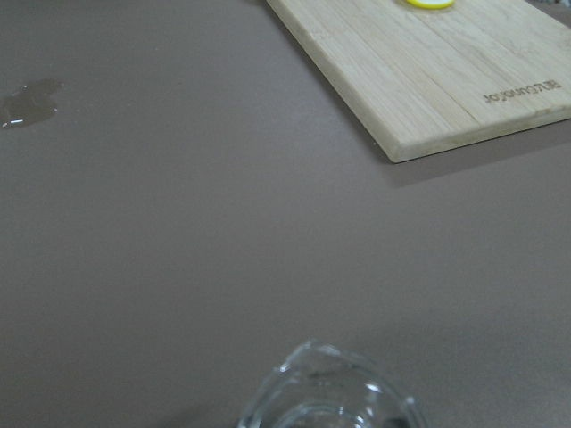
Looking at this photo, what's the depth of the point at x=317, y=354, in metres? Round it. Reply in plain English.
Seen from the camera, the point at x=317, y=354 lies at a depth of 0.19 metres.
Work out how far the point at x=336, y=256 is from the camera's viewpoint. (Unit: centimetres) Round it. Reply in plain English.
The depth of the point at x=336, y=256 is 23 centimetres.
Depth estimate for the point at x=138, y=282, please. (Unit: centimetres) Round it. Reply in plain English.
The range from the camera to the point at x=138, y=282 is 21 centimetres.
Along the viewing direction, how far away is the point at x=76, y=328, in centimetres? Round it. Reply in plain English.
The camera sees the point at x=76, y=328 at a depth of 19 centimetres.
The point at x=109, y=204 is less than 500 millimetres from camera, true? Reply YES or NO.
YES
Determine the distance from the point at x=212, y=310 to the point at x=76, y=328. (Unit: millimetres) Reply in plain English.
As the crow flies, the point at x=212, y=310 to the point at x=76, y=328 is 63 millimetres.
